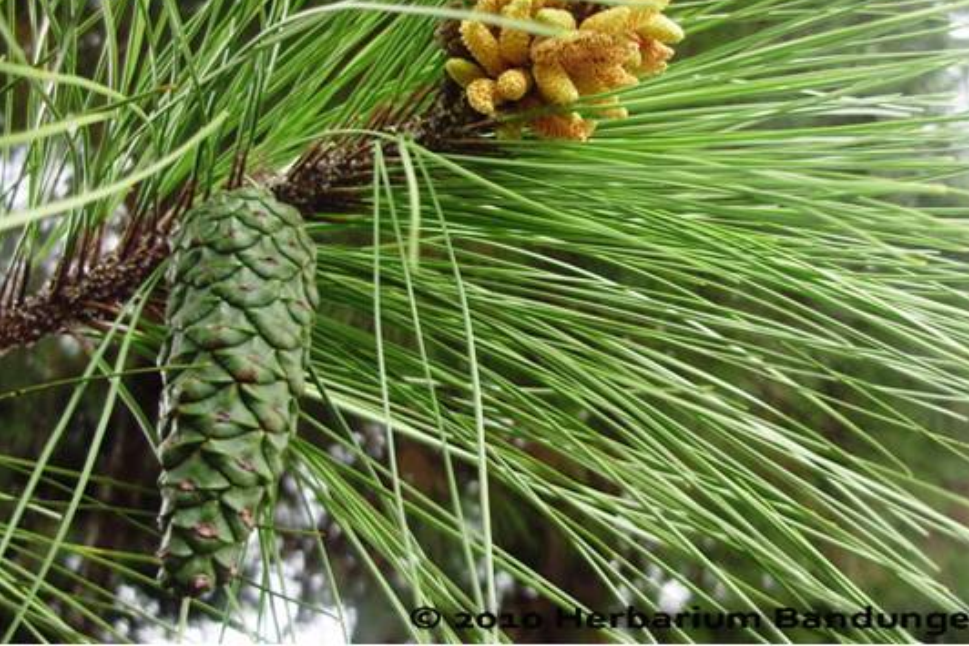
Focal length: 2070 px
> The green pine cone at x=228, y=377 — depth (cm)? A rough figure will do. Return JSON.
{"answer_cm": 42}
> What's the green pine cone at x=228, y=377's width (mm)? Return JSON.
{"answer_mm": 29}
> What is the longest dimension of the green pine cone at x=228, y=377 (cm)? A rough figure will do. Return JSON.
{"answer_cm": 8}
